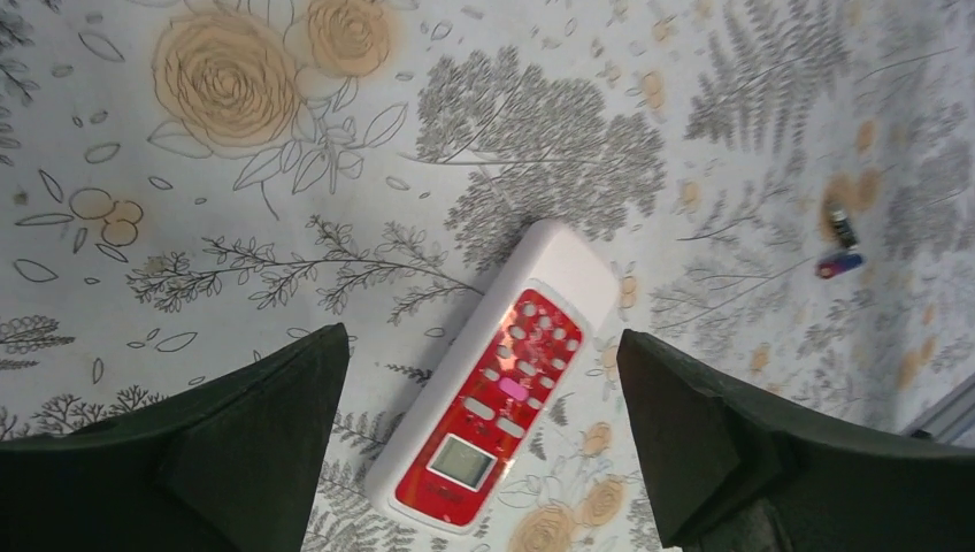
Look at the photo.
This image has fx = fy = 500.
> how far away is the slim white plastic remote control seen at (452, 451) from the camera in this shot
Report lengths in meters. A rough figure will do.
0.19 meters
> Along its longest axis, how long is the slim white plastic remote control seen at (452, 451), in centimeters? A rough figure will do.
13 centimeters
